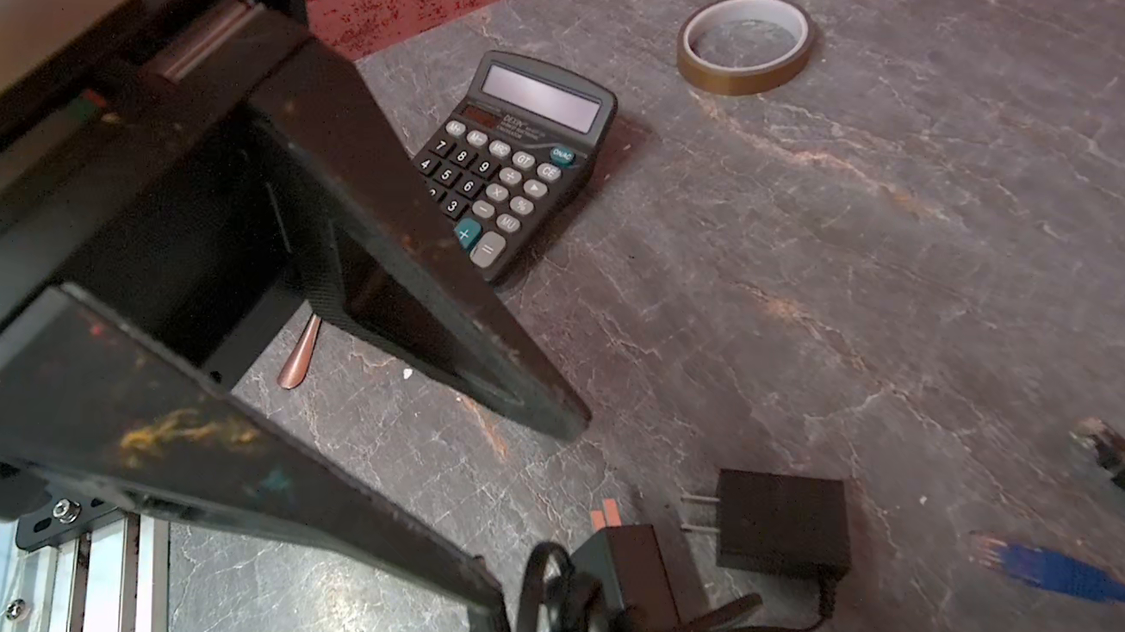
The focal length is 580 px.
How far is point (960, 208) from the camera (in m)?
0.326
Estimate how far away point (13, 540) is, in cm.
33.8
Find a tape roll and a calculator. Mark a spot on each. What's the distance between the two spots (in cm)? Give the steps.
Tape roll: pixel (719, 79), depth ~ 40.7 cm
Calculator: pixel (506, 158), depth ~ 38.9 cm
Gap across the image ~ 16.0 cm
Depth gap = 40.7 - 38.9 = 1.8 cm
Total distance = sqrt(gap across the image**2 + depth gap**2) = sqrt(16.0**2 + 1.8**2) = 16.1 cm
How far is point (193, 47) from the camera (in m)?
0.103
